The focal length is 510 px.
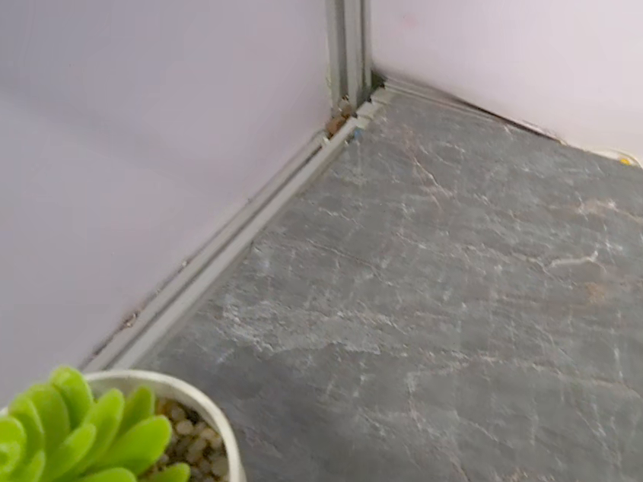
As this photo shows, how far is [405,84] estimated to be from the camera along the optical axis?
52.8 cm

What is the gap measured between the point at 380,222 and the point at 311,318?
95 millimetres

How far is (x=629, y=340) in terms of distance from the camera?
11.07 inches

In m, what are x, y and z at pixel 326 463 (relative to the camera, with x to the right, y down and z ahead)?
(0.003, 0.104, 0.250)

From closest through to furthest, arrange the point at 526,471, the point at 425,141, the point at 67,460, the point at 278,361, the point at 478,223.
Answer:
1. the point at 67,460
2. the point at 526,471
3. the point at 278,361
4. the point at 478,223
5. the point at 425,141

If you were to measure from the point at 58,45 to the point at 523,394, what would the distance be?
290 mm

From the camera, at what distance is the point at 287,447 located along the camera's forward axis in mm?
259

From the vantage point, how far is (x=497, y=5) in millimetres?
438

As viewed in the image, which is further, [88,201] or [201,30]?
[201,30]

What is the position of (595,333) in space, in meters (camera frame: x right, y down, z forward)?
(0.170, 0.053, 0.288)

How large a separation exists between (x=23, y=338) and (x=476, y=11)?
400 mm

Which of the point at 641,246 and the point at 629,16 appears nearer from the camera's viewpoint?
the point at 641,246

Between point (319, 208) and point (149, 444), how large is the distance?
25.6 centimetres

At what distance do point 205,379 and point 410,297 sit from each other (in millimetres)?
128

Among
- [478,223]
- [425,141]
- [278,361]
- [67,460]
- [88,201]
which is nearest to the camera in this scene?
[67,460]

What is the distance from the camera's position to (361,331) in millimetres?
307

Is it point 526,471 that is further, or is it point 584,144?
point 584,144

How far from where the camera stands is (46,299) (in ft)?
1.051

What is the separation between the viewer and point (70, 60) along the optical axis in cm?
30.5

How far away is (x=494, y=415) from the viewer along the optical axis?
257mm

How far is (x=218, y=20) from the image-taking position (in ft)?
1.257

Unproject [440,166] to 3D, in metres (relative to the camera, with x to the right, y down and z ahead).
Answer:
(0.100, -0.056, 0.419)

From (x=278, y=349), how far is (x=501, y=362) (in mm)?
131
